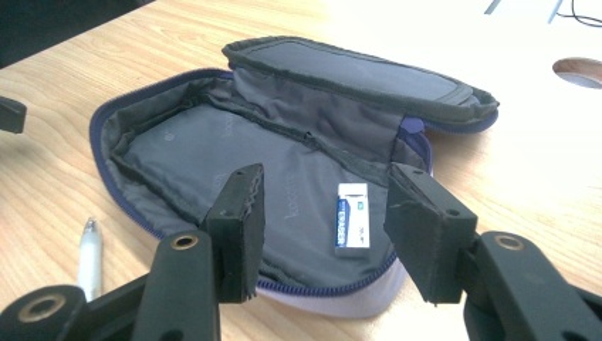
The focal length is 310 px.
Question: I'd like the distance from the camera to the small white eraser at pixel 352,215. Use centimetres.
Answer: 17.0 cm.

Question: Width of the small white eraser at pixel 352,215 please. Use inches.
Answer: I'd estimate 0.7 in.

